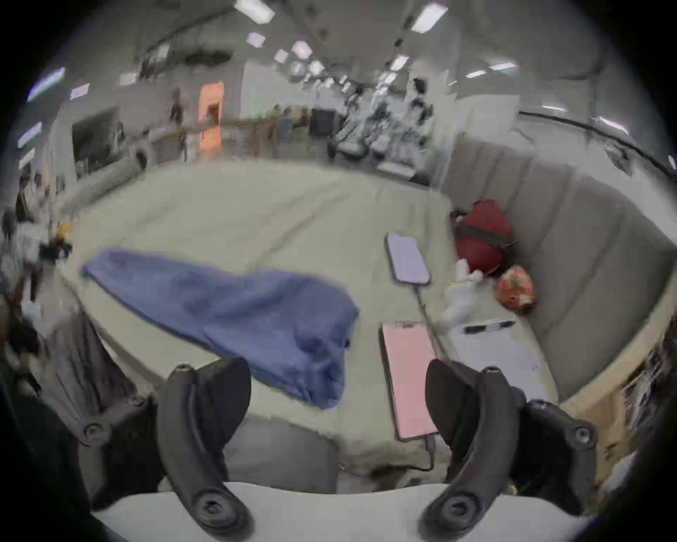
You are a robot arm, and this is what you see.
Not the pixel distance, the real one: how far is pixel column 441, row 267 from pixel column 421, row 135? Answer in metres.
About 2.422 m.
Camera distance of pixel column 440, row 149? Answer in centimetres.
About 306.4 cm.
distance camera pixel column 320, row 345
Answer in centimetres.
About 22.1 cm.
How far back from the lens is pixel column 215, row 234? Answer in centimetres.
About 40.6 cm.
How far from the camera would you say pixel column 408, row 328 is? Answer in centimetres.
About 27.7 cm.
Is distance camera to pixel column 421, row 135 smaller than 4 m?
Yes.
